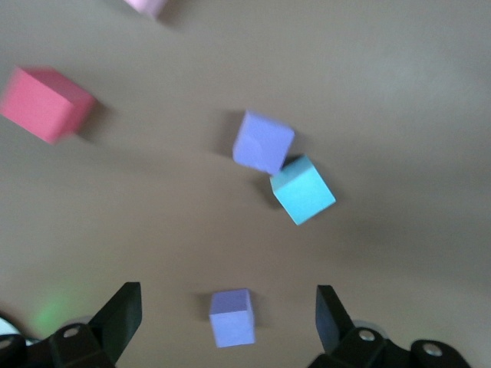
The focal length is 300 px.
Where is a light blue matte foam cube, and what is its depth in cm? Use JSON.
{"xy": [299, 187], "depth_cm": 38.3}
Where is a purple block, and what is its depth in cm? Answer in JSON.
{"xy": [263, 142], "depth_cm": 35.8}
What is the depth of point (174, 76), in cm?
38.2
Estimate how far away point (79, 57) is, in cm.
36.9
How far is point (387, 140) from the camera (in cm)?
42.5
